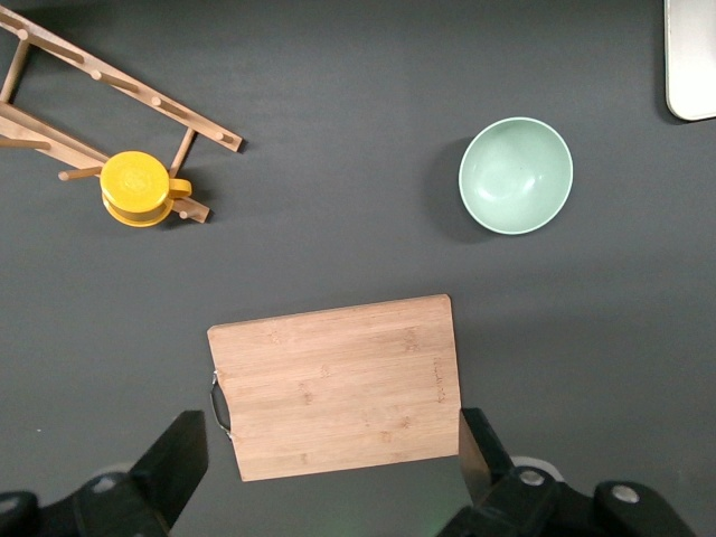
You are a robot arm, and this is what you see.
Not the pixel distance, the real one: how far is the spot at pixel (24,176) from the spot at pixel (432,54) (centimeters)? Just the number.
54.7
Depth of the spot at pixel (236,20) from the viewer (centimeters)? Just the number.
52.4
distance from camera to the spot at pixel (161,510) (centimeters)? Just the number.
11.7
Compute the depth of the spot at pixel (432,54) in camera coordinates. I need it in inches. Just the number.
21.0
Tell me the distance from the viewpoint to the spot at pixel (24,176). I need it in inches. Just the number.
22.0
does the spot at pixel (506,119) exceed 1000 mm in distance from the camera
nope
